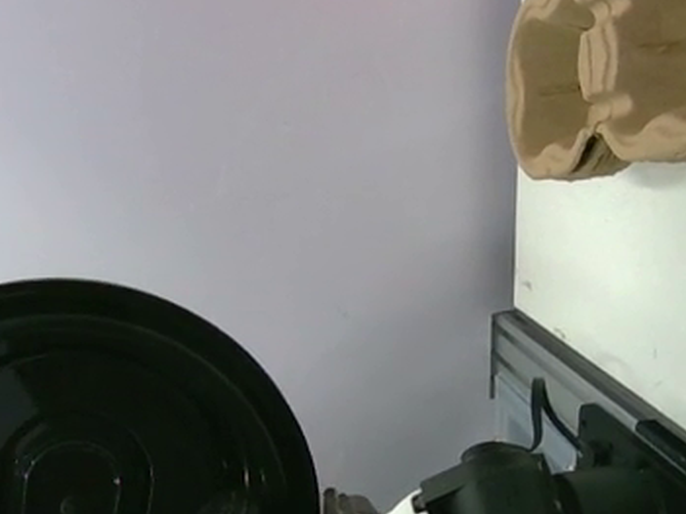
Measured at the fingertips, my distance to the brown pulp cup carrier is 0.328 m.
